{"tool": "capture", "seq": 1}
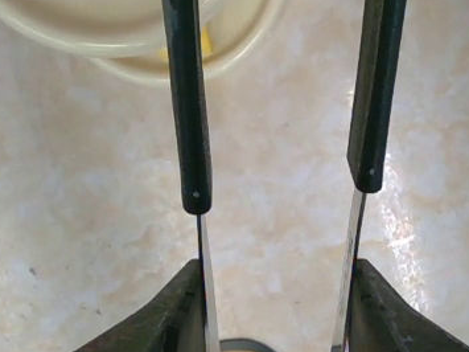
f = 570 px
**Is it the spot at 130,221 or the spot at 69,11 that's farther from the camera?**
the spot at 130,221

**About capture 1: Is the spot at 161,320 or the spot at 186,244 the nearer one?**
the spot at 161,320

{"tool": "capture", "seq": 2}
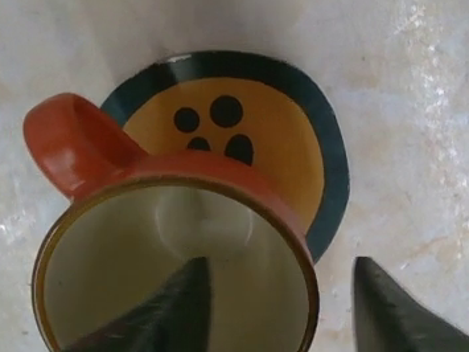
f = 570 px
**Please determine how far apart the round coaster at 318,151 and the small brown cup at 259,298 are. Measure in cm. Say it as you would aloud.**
five centimetres

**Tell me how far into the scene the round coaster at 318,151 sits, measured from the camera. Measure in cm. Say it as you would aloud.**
seventeen centimetres

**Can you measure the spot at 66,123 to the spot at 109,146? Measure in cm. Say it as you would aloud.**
one centimetre

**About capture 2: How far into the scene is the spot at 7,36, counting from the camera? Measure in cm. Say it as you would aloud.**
seventeen centimetres

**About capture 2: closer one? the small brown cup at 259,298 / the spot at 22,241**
the small brown cup at 259,298

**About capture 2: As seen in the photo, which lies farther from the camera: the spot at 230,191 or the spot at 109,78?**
the spot at 109,78

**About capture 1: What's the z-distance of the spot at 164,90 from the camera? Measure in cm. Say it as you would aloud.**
forty-one centimetres

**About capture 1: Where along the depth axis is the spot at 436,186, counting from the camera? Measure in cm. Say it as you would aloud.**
forty-one centimetres

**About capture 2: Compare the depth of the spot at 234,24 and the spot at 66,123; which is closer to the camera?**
the spot at 66,123

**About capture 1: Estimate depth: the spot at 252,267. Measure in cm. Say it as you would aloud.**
forty-three centimetres

